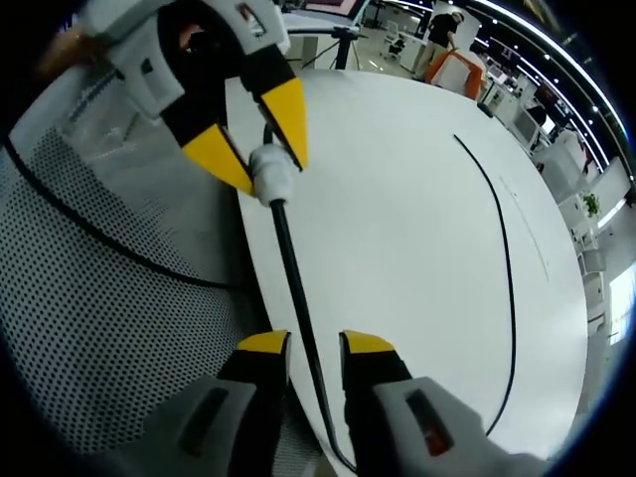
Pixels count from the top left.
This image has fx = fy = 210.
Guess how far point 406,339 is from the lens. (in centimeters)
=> 18.8 cm.
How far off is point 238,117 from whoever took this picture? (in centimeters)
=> 30.0 cm.
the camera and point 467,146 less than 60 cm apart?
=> Yes.
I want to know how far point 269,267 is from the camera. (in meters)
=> 0.203 m.
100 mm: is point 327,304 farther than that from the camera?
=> Yes.
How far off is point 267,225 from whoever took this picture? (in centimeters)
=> 22.3 cm.
